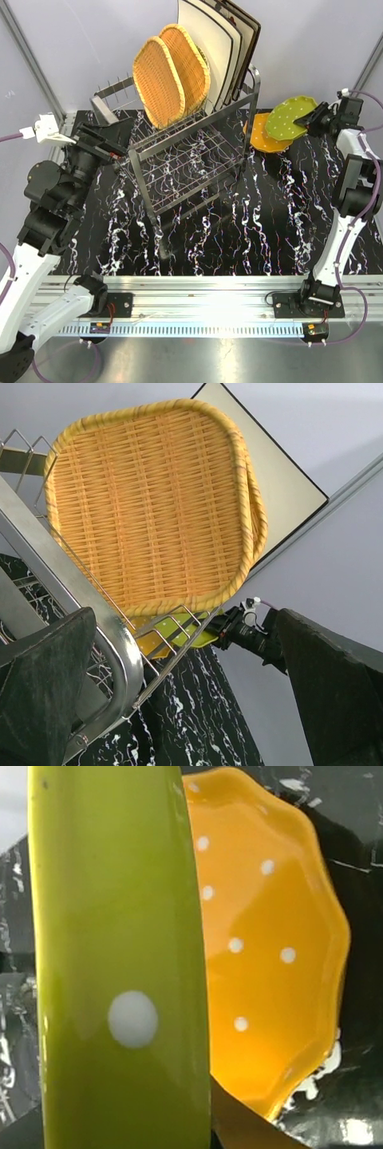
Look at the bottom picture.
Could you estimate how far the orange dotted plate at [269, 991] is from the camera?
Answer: 24.6 cm
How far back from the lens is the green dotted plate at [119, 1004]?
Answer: 7.0 cm
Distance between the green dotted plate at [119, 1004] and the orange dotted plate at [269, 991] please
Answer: 18.3 cm
